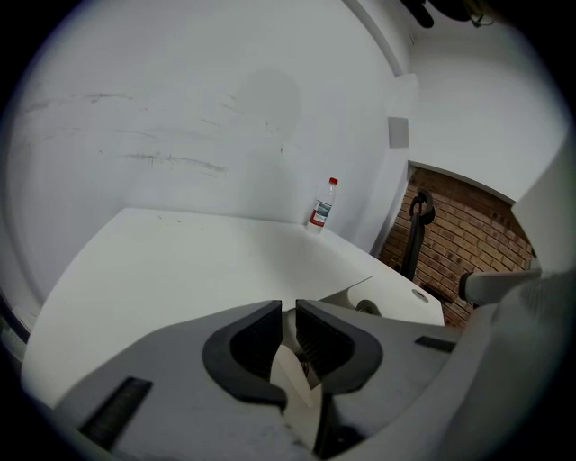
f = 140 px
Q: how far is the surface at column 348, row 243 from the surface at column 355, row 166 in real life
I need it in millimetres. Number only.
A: 445
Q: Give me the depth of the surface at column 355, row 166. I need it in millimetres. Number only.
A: 679
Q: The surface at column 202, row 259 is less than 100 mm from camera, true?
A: no
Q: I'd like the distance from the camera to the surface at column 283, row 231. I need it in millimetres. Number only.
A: 452
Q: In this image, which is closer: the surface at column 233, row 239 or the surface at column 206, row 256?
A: surface at column 206, row 256
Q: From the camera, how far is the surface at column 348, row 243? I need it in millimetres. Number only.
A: 586
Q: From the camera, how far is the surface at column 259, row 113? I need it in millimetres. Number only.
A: 335
